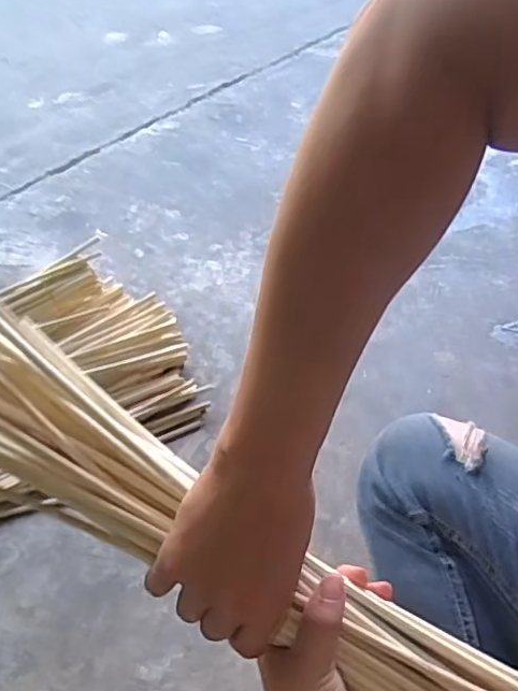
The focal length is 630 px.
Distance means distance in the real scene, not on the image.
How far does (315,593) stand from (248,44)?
66.40 inches

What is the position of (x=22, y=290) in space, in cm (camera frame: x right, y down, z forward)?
(-29.9, -6.7, 83.1)

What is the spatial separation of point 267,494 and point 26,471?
0.155m

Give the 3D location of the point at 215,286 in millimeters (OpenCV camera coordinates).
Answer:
(-66, -90, 1008)

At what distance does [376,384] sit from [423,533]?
356 millimetres

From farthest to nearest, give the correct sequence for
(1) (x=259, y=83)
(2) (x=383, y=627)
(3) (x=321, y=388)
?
(1) (x=259, y=83) > (2) (x=383, y=627) > (3) (x=321, y=388)

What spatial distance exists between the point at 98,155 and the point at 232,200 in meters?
0.338

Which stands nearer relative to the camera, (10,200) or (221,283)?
(221,283)

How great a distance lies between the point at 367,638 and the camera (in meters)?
0.391

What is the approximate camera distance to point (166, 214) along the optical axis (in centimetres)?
116.8

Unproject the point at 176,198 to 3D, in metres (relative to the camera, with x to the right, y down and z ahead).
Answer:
(-0.149, -0.268, 1.201)

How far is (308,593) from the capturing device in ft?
1.301

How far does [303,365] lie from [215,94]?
134.5 cm

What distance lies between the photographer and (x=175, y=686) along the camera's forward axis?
570 millimetres

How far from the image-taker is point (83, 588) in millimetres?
643

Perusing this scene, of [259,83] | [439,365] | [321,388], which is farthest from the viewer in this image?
[259,83]

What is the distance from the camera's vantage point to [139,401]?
2.621 feet

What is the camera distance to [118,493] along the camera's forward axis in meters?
0.404

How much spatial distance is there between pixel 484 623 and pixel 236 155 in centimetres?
104.6

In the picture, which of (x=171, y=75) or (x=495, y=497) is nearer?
(x=495, y=497)

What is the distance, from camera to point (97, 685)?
0.578 meters

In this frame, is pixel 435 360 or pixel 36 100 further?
pixel 36 100

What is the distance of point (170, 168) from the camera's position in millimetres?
1290
